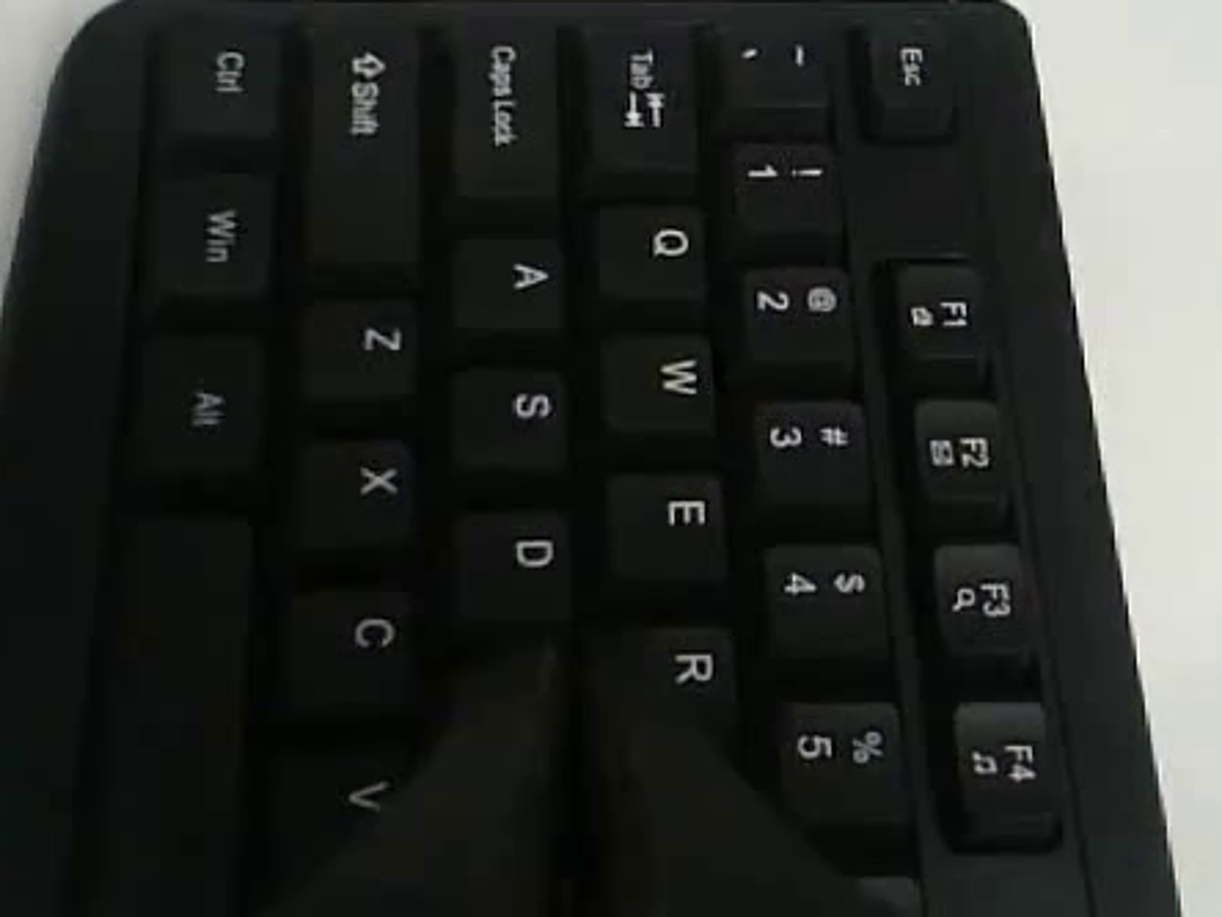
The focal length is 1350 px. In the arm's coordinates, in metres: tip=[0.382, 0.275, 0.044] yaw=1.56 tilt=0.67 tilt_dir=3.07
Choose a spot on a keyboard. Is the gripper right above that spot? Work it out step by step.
Keyboard: at (532, 276)
Spot straight below the gripper: (547, 817)
Error right in the image ≈ -0.003 m
Error up in the image ≈ 0.066 m
Image right, in the arm's axes = (cos(yaw), sin(yaw)) = (cos(1.56), sin(1.56)) = (0.011, 1.000)
Image up, in the arm's axes = (-sin(yaw), cos(yaw)) = (-1.000, 0.011)
Move = error right × image right + error up × image up = -0.003 × (0.011, 1.000) + 0.066 × (-1.000, 0.011) = (-0.066, -0.002) m
Goal = tip + move = (0.382, 0.275) + (-0.066, -0.002) = (0.316, 0.273) m
Length of the move = √((-0.066)² + (-0.002)²) = 0.066 m
Lined up (within 0.02 m)? 0.066 ≥ 0.02, so no
